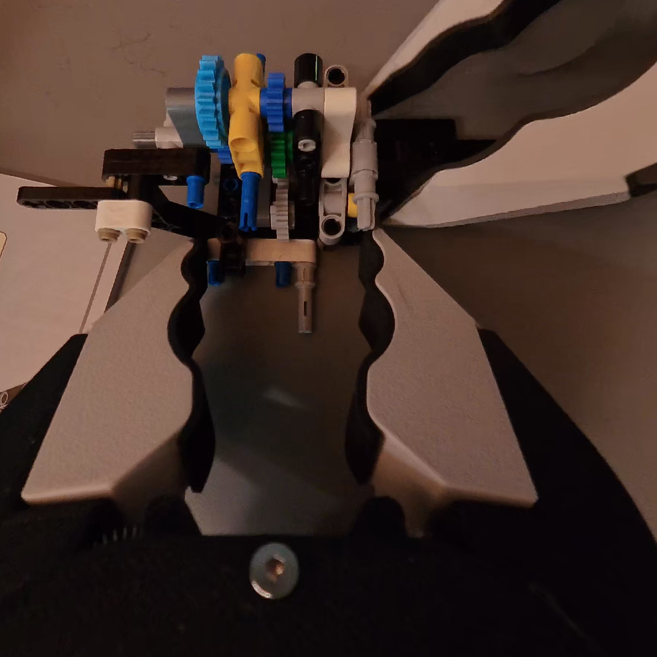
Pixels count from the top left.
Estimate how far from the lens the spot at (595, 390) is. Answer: Roughly 150 millimetres from the viewpoint.
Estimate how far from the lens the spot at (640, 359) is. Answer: Roughly 152 millimetres from the viewpoint.
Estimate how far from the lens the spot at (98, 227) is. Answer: Roughly 103 millimetres from the viewpoint.
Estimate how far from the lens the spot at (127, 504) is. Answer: Roughly 63 millimetres from the viewpoint.
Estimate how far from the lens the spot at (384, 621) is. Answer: Roughly 51 millimetres from the viewpoint.
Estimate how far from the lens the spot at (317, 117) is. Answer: Roughly 103 millimetres from the viewpoint.
